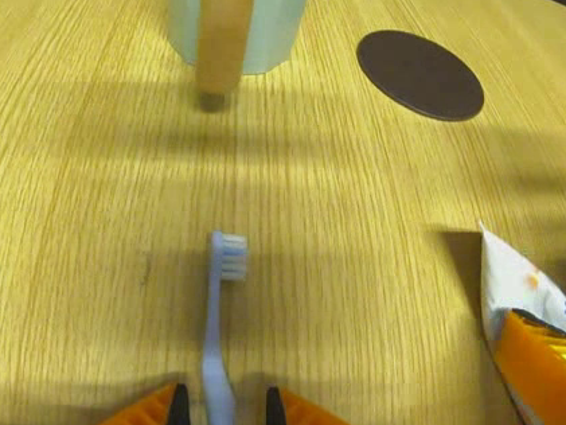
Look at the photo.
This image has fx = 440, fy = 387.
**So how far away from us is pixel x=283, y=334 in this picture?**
18.2cm

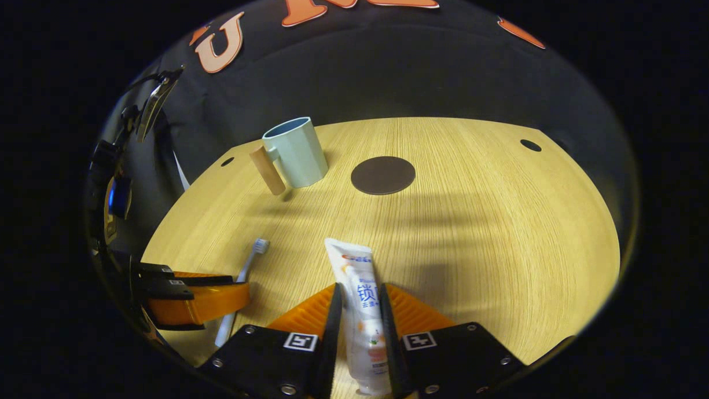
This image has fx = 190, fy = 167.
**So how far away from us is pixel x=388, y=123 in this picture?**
38.2cm

